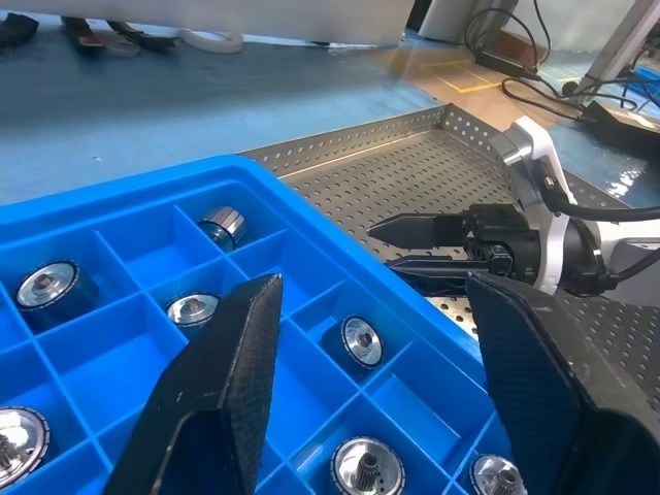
Between the point at (279, 229) and the point at (474, 56), the one more in the foreground is the point at (279, 229).
In this image, the depth of the point at (294, 101) is roughly 555 mm.
Measured from the camera, the point at (17, 316) is 186 mm away.
The camera sees the point at (349, 67) at a depth of 720 mm.
The camera depth at the point at (226, 275) is 253 mm.
In this image, the depth of the point at (538, 90) is roughly 946 mm.
Between the point at (279, 229) and the point at (349, 67), the distance is 542 mm.
